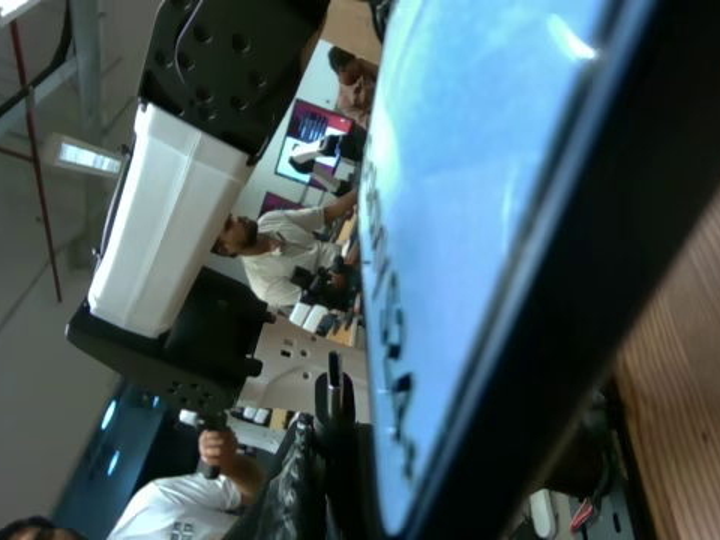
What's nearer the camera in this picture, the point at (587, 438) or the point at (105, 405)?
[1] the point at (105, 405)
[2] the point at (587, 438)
[2]
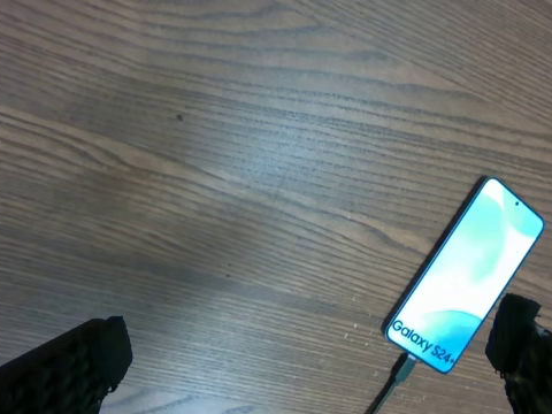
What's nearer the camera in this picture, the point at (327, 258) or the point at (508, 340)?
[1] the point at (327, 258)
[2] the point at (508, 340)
[2]
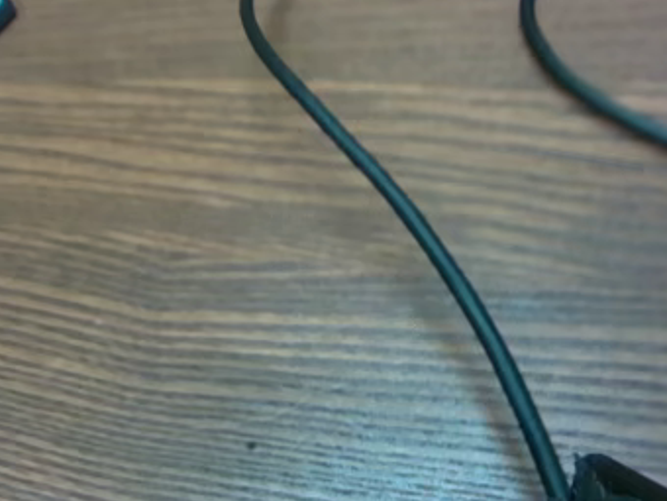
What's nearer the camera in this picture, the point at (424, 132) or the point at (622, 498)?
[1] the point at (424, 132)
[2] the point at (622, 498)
[2]
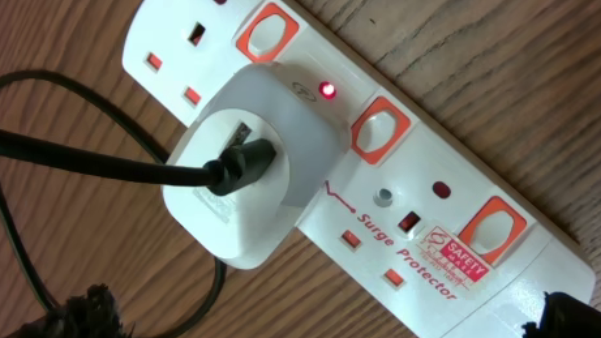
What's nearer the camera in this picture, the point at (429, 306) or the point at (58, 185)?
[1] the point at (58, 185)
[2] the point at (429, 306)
[2]
